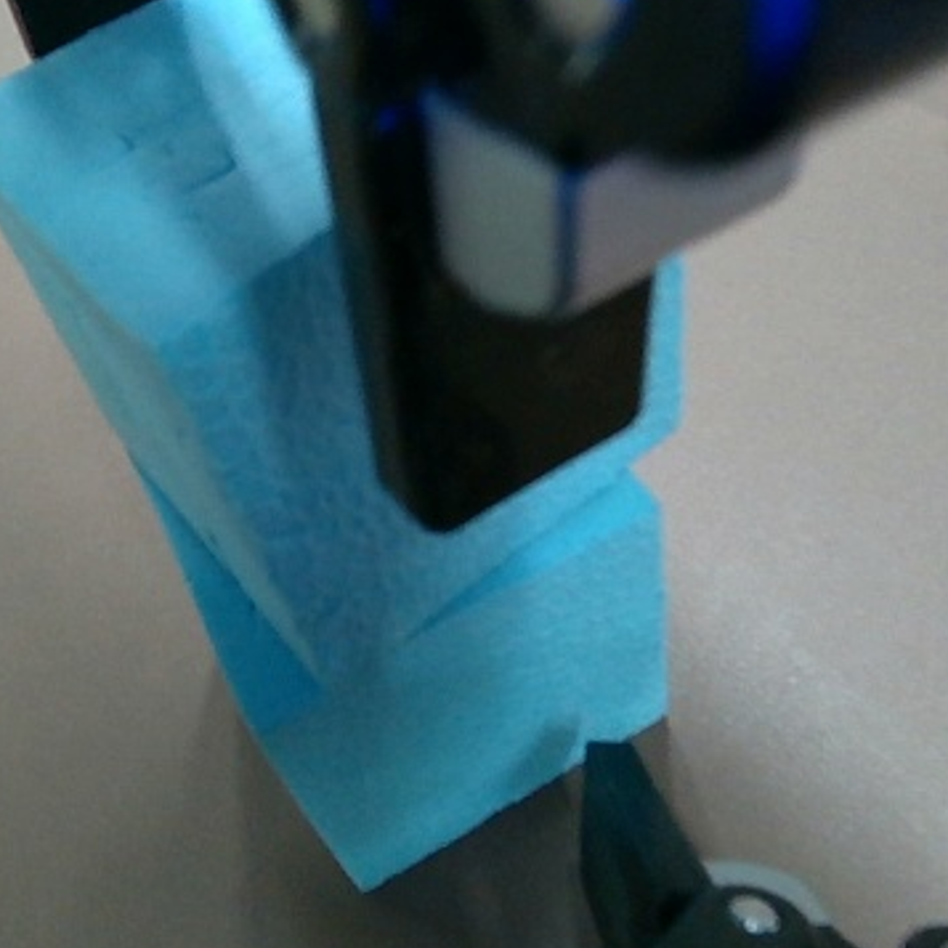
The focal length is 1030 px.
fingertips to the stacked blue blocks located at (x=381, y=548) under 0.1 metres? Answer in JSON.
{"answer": true}

